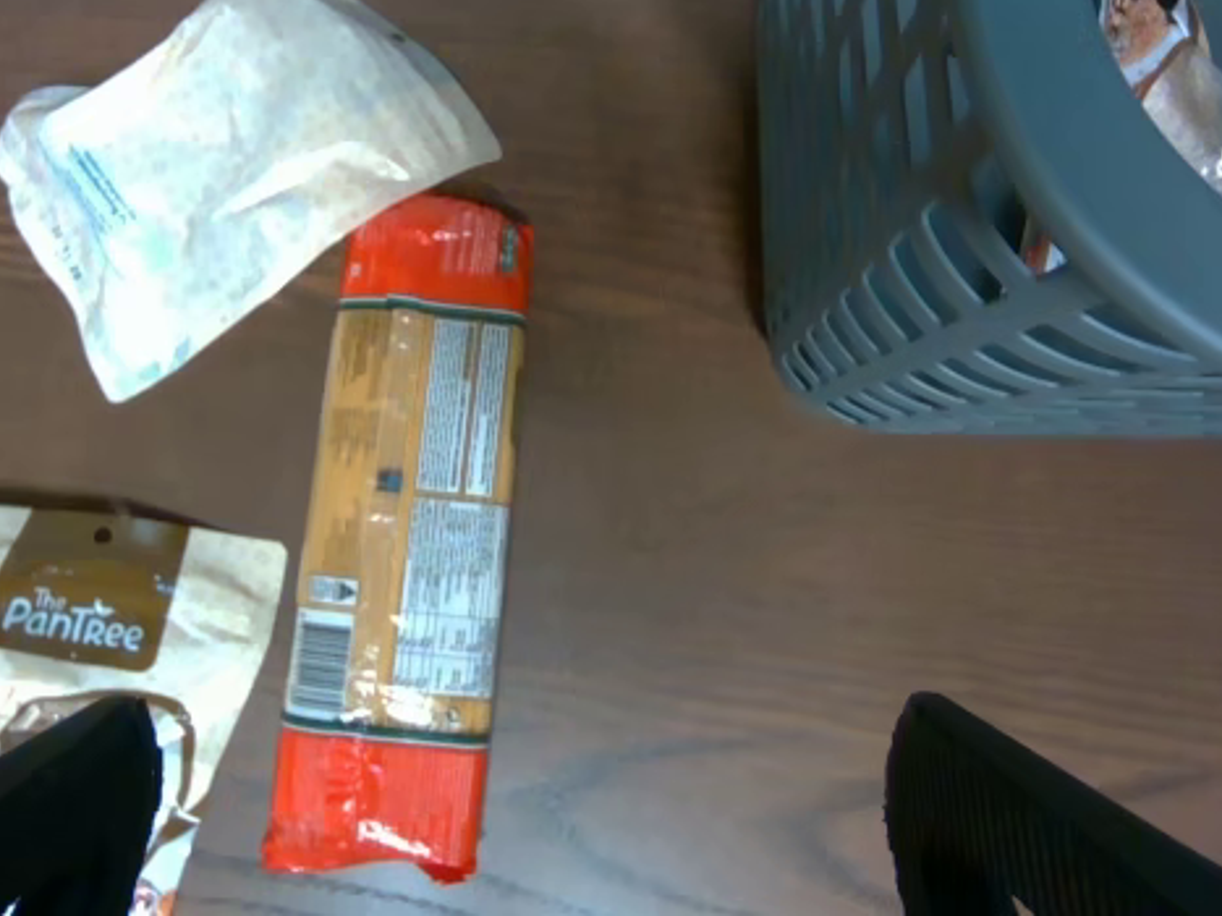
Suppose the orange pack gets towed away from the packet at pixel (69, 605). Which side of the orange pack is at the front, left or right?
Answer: right
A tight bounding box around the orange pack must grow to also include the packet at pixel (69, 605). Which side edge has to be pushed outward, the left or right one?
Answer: left
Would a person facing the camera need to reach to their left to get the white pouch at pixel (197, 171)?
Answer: no
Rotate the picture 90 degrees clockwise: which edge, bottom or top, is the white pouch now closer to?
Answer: top
